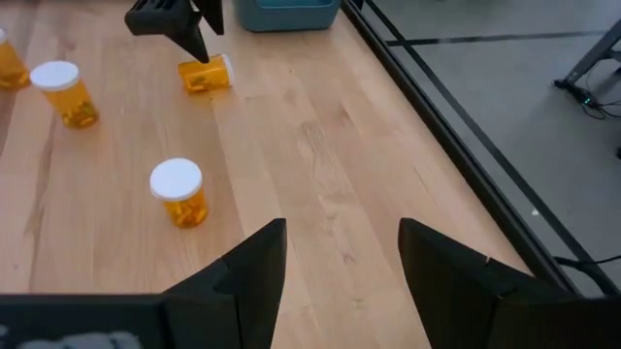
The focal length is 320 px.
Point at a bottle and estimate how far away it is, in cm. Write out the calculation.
Pixel: (54, 77)
Edge pixels: (52, 104), (81, 82)
Size in the image = sqrt((81 - 52)**2 + (104 - 82)**2) = 36 px
Physical size ~ 4.1 cm
Depth = focal length * physical size / size in the image = 320 * 4.1 / 36 = 36.4 cm
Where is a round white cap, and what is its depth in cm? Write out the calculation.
Pixel: (176, 174)
Edge pixels: (150, 179), (201, 179)
Size in the image = 201 - 150 = 51 px
Physical size ~ 4.4 cm
Depth = focal length * physical size / size in the image = 320 * 4.4 / 51 = 27.6 cm
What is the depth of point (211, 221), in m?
0.33
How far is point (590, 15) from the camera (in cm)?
296.5
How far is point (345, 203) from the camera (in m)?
0.37
